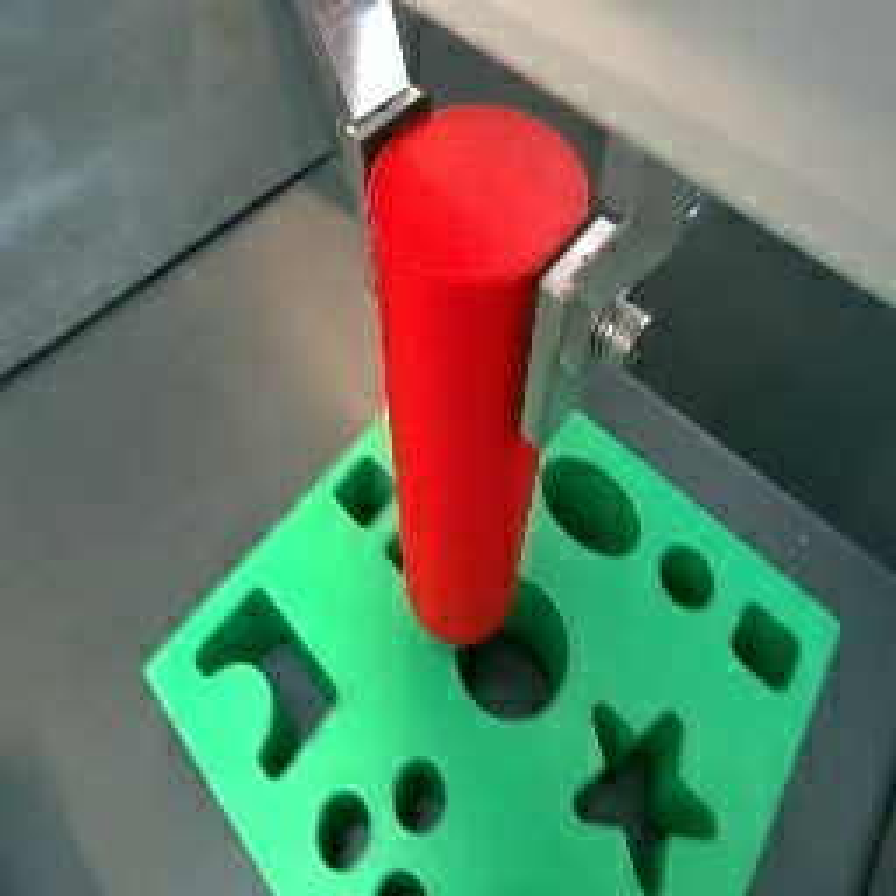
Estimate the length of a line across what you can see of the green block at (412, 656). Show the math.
Real size ≈ 30.6 cm
Opposite edges: (155, 656), (831, 656)
Size in pixels = 831 - 155 = 676 px
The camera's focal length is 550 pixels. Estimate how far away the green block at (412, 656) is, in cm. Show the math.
Distance = focal length * real size / size in pixels = 550 * 30.6 / 676 = 24.9 cm
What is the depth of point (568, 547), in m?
0.271
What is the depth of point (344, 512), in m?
0.282
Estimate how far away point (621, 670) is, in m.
0.243
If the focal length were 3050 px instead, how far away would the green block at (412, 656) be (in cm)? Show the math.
Distance = focal length * real size / size in pixels = 3050 * 30.6 / 676 = 138.1 cm
